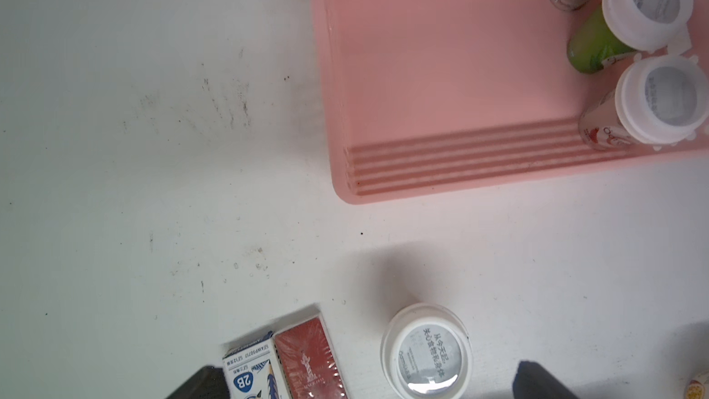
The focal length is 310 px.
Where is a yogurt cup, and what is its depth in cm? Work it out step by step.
Pixel: (424, 342)
Edges: (380, 356), (471, 356)
Span in the image = 471 - 380 = 91 px
True span: about 6.9 cm
Depth = focal length * true span / span in the image = 310 * 6.9 / 91 = 23.5 cm
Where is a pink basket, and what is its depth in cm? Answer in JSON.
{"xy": [457, 96], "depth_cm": 32.8}
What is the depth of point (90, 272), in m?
0.300
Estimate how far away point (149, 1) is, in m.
0.331
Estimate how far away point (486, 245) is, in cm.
31.4
